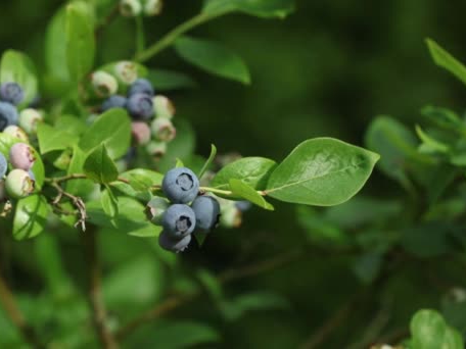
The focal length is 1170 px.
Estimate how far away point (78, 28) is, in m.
0.53
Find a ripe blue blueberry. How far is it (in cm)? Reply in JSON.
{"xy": [180, 185], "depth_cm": 44.0}
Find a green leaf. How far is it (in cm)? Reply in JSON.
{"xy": [321, 172], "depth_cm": 45.2}
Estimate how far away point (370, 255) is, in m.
0.65
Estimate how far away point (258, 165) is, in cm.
46.0
